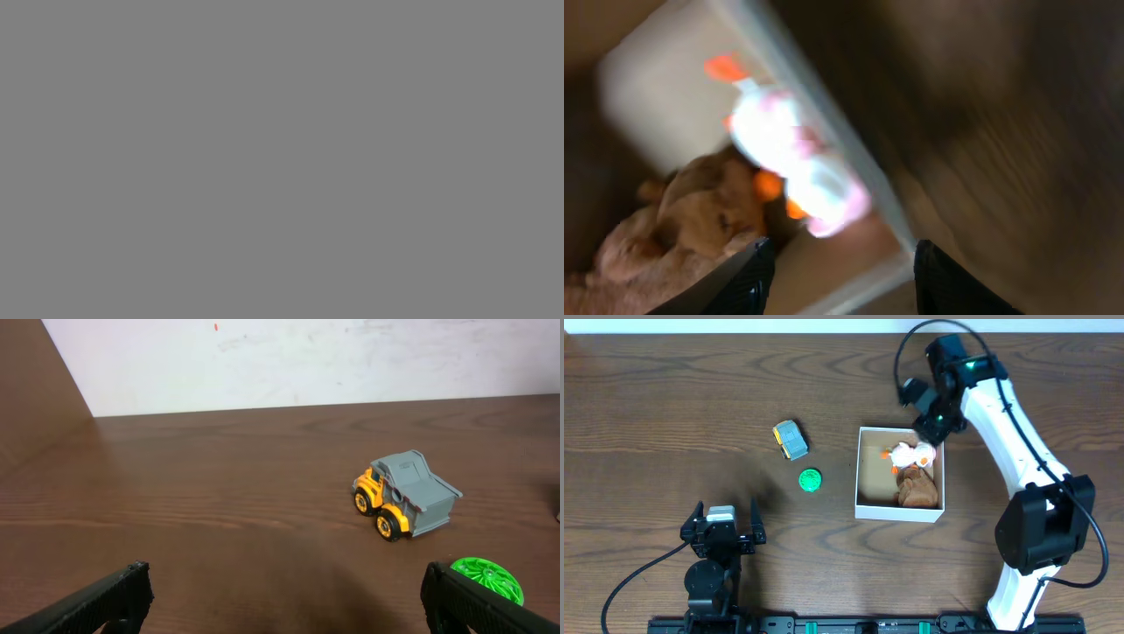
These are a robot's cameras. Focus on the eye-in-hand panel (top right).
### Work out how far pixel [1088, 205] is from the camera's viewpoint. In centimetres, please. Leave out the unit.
23

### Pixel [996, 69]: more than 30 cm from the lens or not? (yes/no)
no

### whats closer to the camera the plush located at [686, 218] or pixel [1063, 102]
plush located at [686, 218]

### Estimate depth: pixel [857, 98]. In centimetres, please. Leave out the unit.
20

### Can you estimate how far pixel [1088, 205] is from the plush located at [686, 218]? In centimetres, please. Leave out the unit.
30

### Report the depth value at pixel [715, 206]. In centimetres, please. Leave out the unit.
16

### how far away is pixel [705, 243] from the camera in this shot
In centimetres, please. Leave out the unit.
16

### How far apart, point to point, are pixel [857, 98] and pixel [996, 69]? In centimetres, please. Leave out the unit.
10

